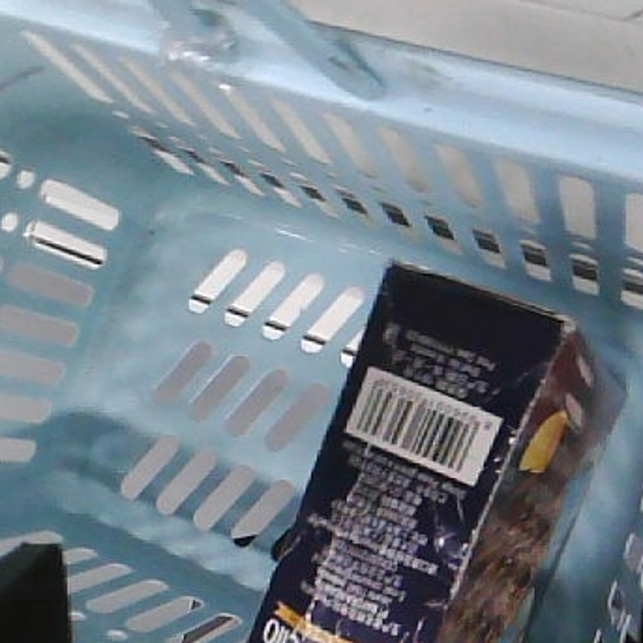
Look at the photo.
The sideways direction that takes the gripper toward the light blue slotted plastic basket located at (87, 231) is left.
In this photo, the way the handle located at (205, 40) must go, left or right, to reach the light blue slotted plastic basket located at (87, 231) is left.
Pushing the light blue slotted plastic basket located at (87, 231) to the handle located at (205, 40) moves it, in depth from the camera, closer
